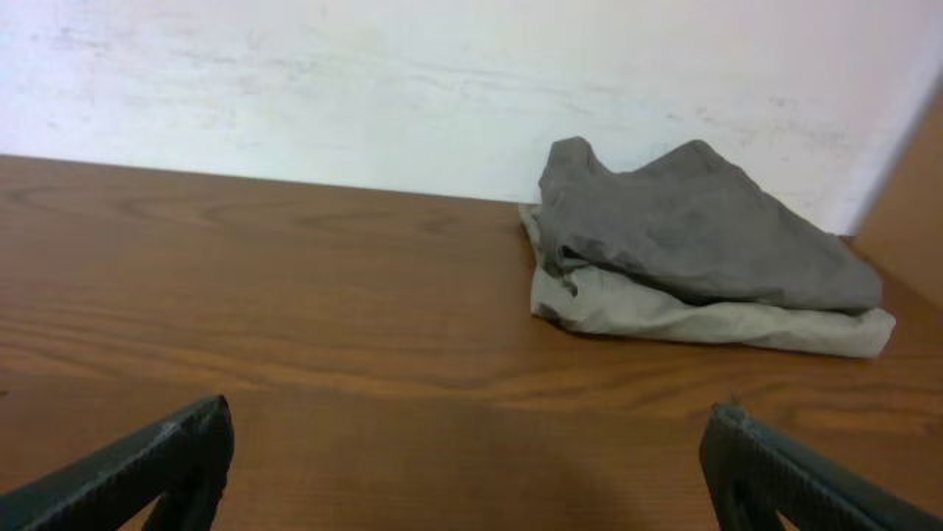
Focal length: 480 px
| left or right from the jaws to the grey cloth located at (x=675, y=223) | Right |
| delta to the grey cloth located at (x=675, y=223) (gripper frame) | Right by 192 millimeters, down by 80 millimeters, forward by 351 millimeters |
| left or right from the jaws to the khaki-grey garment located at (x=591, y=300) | Right |
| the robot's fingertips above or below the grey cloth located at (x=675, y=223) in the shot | Below |
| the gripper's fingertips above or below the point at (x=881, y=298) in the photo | Below |
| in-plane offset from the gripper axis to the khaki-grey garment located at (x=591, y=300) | Right by 92 millimeters, down by 104 millimeters |
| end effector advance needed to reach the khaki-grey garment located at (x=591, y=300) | 246 millimeters |
